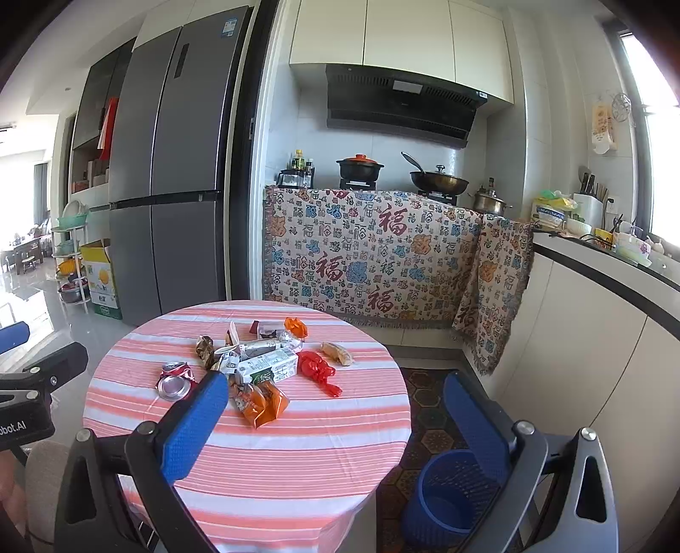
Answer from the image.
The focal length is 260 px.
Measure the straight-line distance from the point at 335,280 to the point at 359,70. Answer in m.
Roughly 1.136 m
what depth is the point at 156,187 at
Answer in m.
Roughly 1.022 m
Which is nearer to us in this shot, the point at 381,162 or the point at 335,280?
The point at 335,280
